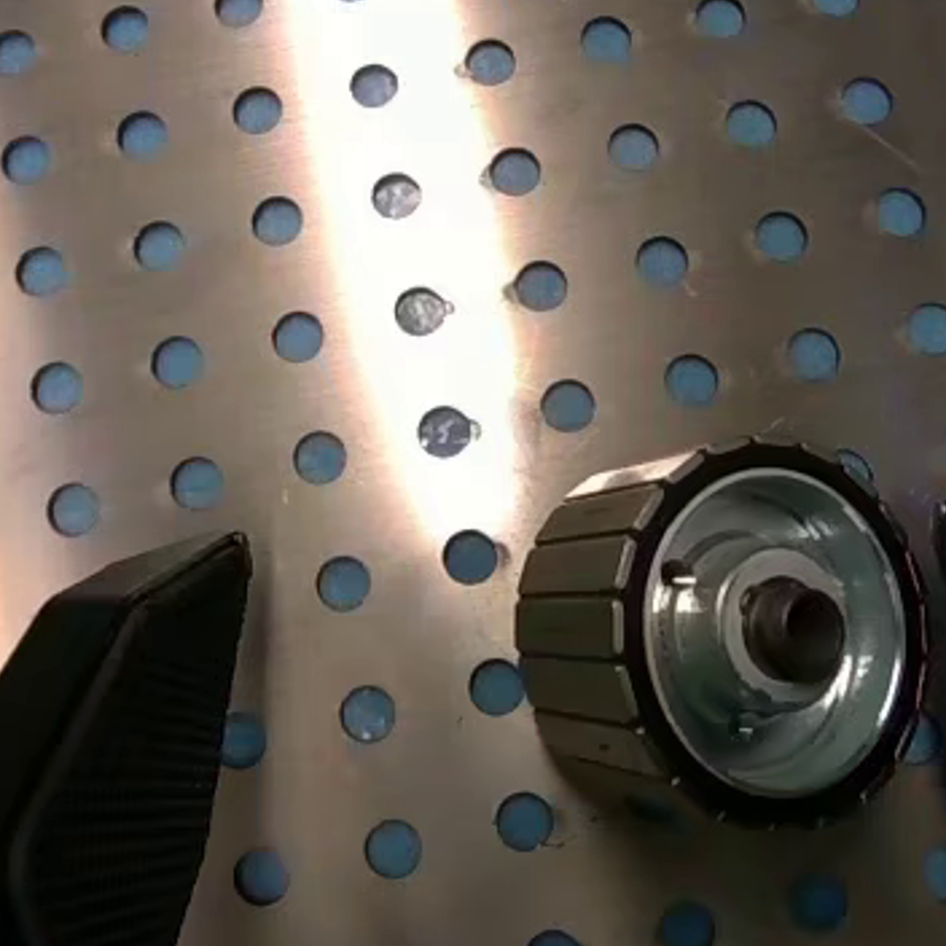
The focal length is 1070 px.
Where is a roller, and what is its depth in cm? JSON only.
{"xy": [718, 630], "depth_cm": 8.8}
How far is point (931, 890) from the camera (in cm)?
10.4
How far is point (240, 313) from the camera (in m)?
0.120
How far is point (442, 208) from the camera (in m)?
0.122
